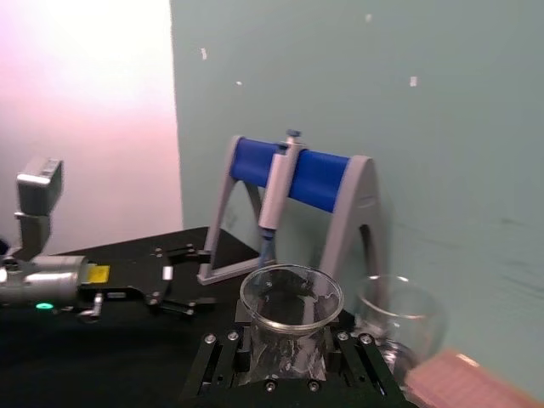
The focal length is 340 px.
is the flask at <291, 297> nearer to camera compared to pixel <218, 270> yes
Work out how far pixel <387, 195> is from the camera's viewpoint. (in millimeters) Roughly 460 millimeters.
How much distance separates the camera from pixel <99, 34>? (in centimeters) Approximately 90.0 centimeters.
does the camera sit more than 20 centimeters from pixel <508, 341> yes
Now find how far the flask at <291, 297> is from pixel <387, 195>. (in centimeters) Just about 32.7 centimeters.
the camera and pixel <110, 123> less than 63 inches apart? yes
